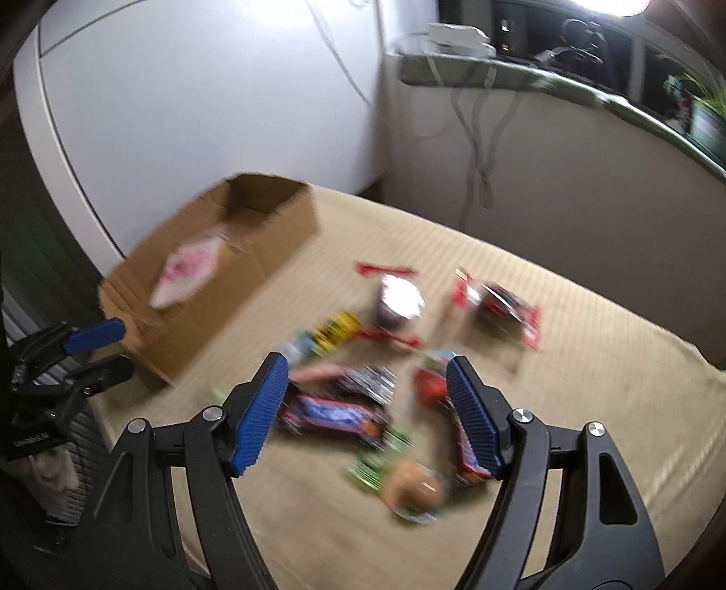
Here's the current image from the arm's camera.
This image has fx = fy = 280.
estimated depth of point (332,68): 40.6cm
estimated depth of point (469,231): 64.9cm
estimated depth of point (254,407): 7.8cm
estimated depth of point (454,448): 16.3cm
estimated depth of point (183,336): 20.3cm
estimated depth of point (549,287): 24.1cm
